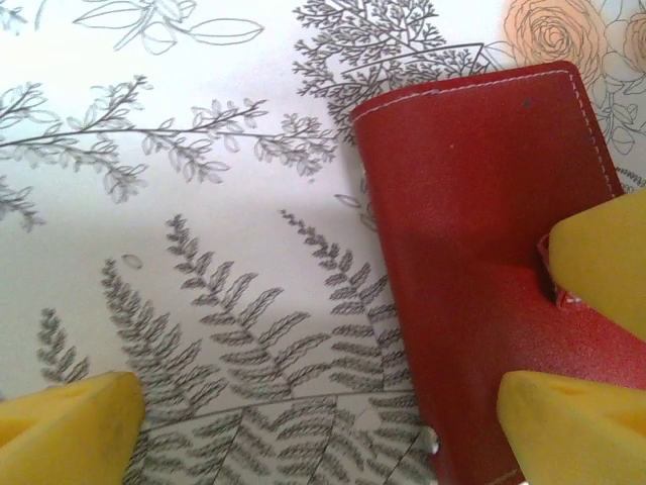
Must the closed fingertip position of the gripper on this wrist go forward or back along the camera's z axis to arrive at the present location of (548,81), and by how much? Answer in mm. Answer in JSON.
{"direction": "forward", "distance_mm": 19}

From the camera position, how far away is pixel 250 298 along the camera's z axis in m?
0.104

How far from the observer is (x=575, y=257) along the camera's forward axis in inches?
3.52

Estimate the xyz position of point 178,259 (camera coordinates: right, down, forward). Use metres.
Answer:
(-0.039, 0.004, 0.102)

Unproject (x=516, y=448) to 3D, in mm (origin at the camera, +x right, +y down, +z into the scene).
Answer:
(44, 47, 89)

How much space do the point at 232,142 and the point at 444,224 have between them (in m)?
0.061

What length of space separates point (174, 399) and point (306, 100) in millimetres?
89

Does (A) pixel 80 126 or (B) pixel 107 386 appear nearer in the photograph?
(B) pixel 107 386

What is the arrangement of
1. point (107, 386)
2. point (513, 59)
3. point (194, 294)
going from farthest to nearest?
point (513, 59) > point (194, 294) > point (107, 386)

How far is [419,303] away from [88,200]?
8.9 centimetres

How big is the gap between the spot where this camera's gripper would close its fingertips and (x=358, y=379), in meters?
0.015

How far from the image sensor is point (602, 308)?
8.3 centimetres

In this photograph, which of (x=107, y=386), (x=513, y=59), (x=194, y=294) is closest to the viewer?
(x=107, y=386)

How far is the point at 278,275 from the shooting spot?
10.6cm

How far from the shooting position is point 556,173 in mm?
108

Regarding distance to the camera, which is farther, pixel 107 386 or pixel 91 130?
pixel 91 130

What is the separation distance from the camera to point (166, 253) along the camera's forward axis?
10.2 cm

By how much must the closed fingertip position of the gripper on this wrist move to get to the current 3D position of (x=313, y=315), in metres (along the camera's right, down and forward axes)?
(-0.005, -0.015, 0.013)

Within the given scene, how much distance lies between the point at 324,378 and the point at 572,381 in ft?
0.189

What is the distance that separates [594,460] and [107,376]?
0.098 m

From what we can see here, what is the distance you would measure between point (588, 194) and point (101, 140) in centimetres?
13.4

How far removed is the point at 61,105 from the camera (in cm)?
10.2

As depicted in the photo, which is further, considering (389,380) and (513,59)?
(513,59)

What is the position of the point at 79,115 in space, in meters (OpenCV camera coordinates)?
(-0.065, -0.034, 0.103)

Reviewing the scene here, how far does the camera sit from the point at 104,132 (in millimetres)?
103

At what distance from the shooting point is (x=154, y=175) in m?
0.104

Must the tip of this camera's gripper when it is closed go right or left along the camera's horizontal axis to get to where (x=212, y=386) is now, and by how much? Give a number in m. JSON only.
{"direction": "left", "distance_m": 0.031}
